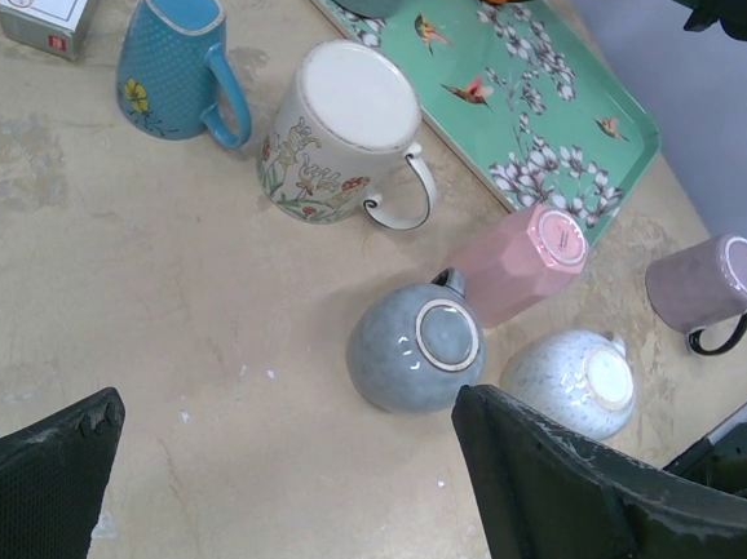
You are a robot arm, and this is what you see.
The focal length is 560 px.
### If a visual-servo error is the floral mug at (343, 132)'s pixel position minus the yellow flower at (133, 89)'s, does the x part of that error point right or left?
Right.

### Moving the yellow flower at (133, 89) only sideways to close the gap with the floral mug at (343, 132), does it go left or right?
Right.

